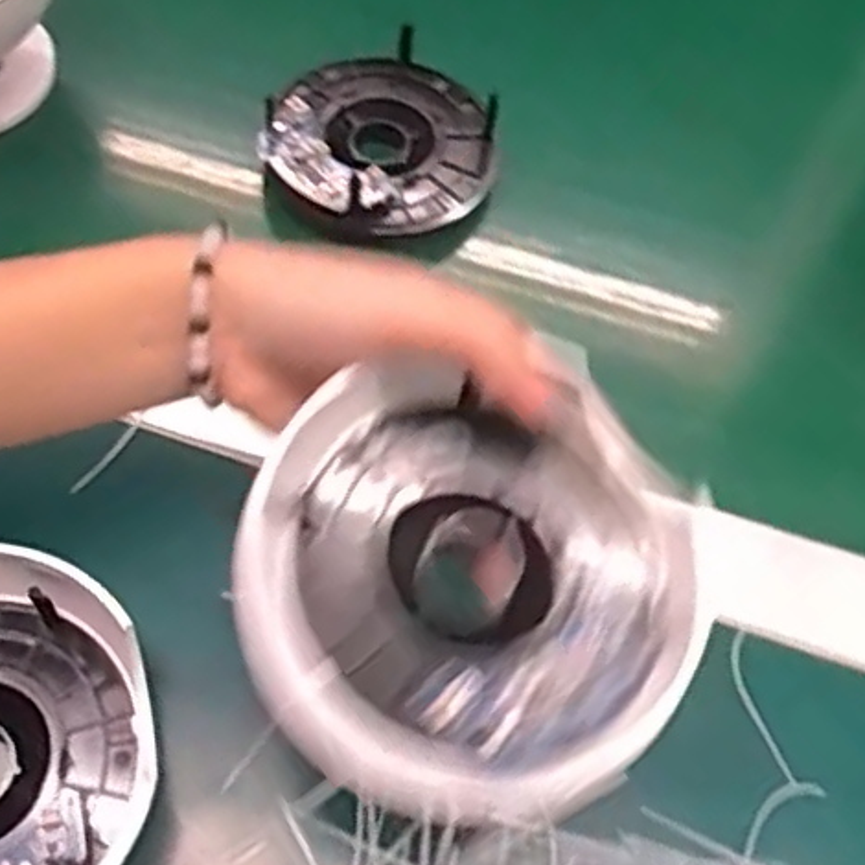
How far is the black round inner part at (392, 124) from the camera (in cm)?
47.4
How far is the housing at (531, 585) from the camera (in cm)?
28.8
